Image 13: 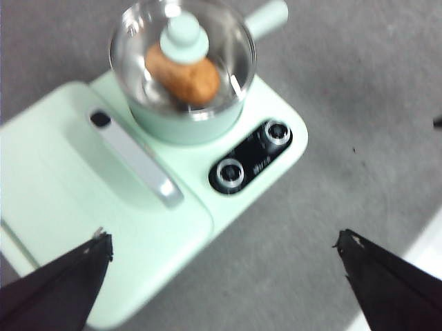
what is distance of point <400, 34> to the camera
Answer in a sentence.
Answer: The camera is 22.1 in from point <400, 34>.
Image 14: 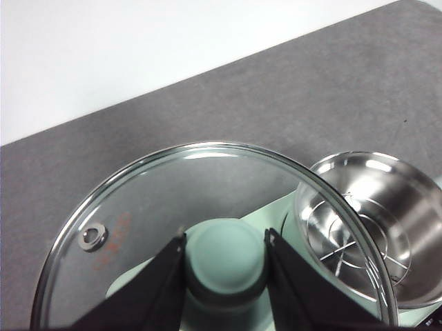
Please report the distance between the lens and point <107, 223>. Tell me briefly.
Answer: 6.0 in or so.
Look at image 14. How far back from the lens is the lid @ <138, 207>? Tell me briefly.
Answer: About 6.3 in.
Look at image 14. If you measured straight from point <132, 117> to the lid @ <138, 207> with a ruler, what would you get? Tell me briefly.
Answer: Looks like 16.3 in.
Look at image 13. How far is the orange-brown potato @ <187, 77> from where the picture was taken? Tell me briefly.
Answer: 13.3 in or so.
